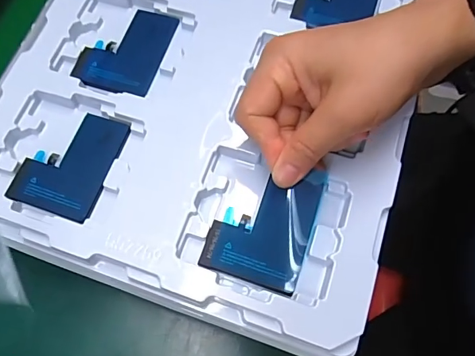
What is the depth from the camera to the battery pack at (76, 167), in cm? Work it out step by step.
Opposite edges: (91, 114), (44, 211)
Physical span across the line of sight ~ 7.4 cm
Apparent span = sqrt((91 - 44)**2 + (211 - 114)**2) = 108 px
Focal length ~ 430 px
Depth = focal length * physical span / apparent span = 430 * 7.4 / 108 = 29.5 cm
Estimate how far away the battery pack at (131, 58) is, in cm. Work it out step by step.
Opposite edges: (143, 10), (106, 91)
Physical span across the line of sight ~ 6.7 cm
Apparent span = sqrt((143 - 106)**2 + (91 - 10)**2) = 89 px
Depth = focal length * physical span / apparent span = 430 * 6.7 / 89 = 32.4 cm
